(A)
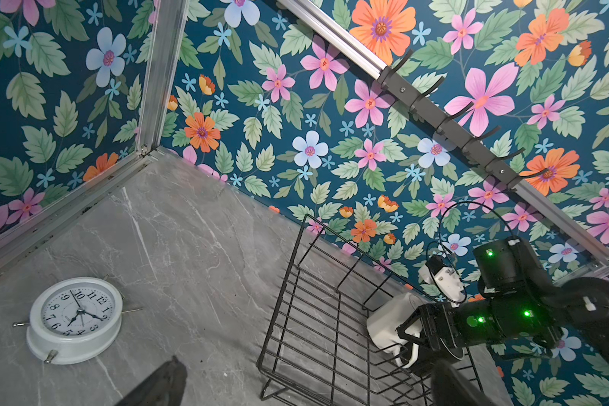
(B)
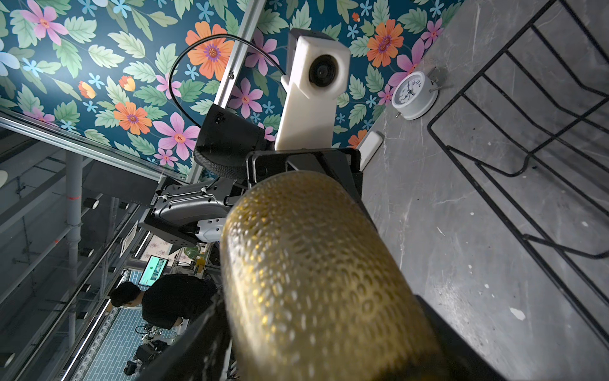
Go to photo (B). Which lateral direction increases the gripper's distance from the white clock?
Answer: left
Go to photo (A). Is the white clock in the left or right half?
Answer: left
